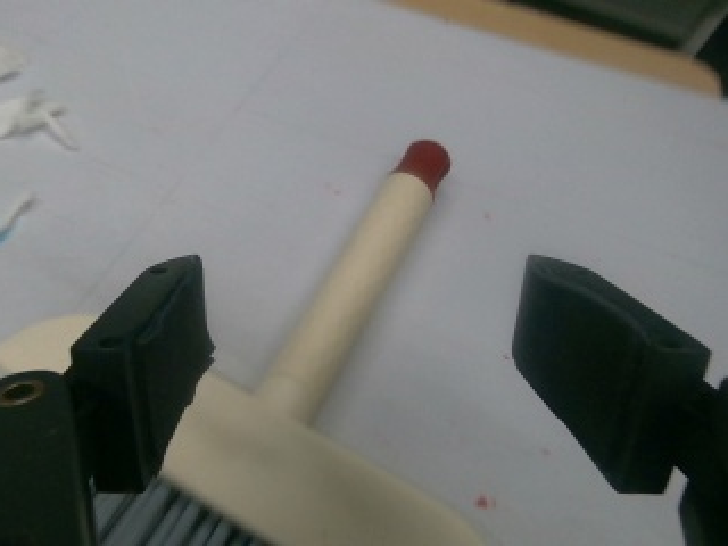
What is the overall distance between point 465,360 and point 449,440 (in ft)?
0.11

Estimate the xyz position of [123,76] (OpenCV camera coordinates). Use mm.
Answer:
(-126, -104, 249)

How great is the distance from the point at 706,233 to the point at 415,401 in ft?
0.60

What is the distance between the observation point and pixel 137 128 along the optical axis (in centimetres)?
22.9

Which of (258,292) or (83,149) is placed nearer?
(258,292)

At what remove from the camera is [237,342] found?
0.18m

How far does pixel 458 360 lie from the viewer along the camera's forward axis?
19.1 cm

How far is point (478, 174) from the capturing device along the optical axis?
0.26 m

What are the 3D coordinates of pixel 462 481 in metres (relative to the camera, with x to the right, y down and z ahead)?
(0.032, 0.068, 0.165)

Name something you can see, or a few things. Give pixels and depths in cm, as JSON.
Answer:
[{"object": "red-tipped handle", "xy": [360, 274], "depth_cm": 19.1}]

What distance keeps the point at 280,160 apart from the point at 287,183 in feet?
0.05

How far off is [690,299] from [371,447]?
0.16 meters

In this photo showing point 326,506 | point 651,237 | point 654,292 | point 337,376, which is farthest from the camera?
point 651,237

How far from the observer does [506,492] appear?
166 millimetres

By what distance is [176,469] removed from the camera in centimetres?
13.0

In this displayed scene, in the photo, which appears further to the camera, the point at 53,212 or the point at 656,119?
the point at 656,119

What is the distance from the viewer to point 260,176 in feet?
0.74

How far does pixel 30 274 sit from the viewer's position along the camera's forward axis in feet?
0.58
